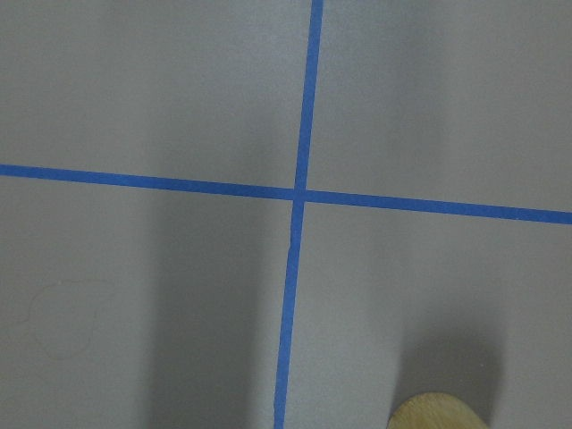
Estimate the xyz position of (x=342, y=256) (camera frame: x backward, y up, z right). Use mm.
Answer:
(-347, -37, 47)

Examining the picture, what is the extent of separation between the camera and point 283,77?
1.159 ft

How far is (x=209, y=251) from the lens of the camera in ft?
1.164

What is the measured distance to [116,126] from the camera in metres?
0.362

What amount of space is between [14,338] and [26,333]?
12 mm

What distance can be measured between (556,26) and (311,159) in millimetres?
230

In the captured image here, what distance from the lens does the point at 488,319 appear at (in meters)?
0.339

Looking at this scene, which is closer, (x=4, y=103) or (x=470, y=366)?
(x=470, y=366)

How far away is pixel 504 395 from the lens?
0.337m

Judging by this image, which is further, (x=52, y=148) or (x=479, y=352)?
(x=52, y=148)

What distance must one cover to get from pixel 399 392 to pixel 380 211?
0.151 metres

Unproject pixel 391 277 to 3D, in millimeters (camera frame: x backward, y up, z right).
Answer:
(-345, -54, 87)

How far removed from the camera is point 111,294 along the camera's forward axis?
36.0 centimetres

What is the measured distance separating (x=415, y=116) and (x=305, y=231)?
0.133 meters

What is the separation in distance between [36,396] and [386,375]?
30.5 centimetres

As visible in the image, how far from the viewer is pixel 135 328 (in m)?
0.357

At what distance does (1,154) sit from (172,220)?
0.167m

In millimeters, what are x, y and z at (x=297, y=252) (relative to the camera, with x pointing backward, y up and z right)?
(-350, -33, 9)

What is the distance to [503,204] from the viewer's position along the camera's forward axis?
13.39 inches

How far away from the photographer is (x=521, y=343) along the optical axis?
1.107ft
